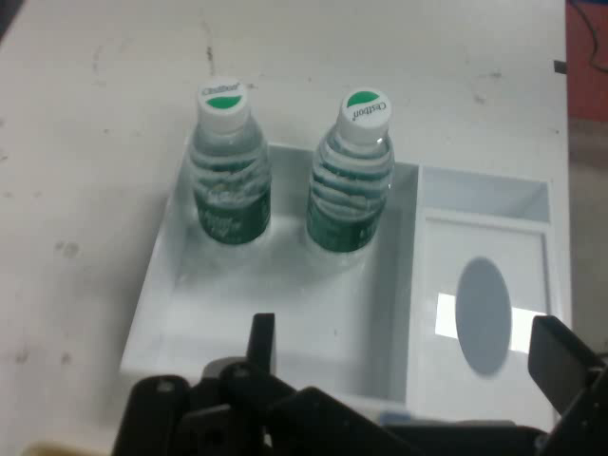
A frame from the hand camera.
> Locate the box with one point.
(285, 313)
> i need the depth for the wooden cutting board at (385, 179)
Not in this picture
